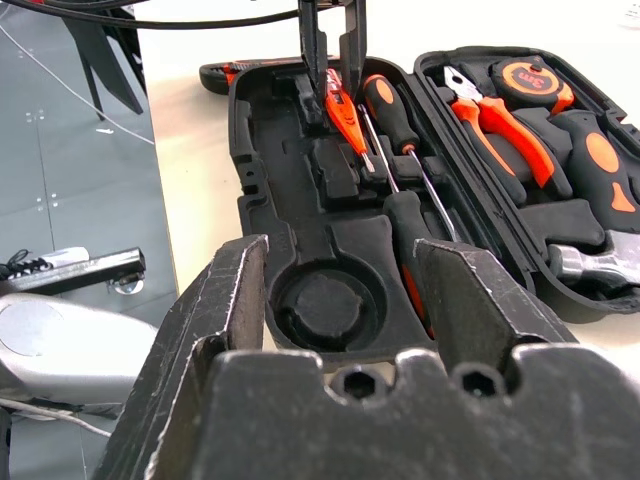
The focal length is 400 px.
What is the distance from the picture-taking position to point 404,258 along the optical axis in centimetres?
21.7

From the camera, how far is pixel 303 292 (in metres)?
0.203

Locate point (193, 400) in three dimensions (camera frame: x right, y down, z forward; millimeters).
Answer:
(-20, 27, 65)

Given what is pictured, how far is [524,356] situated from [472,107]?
0.267 meters

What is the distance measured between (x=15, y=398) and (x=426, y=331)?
0.352 meters

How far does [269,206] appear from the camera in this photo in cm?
22.9

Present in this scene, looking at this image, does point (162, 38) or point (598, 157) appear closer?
point (598, 157)

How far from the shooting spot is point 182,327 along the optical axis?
6.5 cm

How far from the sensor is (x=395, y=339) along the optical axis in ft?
0.608

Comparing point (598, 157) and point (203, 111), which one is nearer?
point (598, 157)

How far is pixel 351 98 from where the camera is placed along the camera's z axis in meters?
0.290

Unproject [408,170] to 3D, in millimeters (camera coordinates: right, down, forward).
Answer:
(58, -43, 255)

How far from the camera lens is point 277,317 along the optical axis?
19.3 cm

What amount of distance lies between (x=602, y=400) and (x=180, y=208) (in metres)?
0.244

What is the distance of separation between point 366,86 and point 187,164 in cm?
14.9

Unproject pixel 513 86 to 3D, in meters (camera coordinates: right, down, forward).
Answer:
(0.154, -0.119, 0.313)

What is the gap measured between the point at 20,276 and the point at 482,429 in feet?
3.849

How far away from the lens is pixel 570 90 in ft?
1.037

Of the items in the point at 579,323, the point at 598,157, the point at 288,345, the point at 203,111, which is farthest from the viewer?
the point at 203,111

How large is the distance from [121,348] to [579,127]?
0.431 meters

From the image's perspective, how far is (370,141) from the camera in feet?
0.914

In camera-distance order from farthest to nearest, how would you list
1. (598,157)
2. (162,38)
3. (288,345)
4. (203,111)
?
(162,38)
(203,111)
(598,157)
(288,345)

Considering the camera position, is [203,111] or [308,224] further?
[203,111]
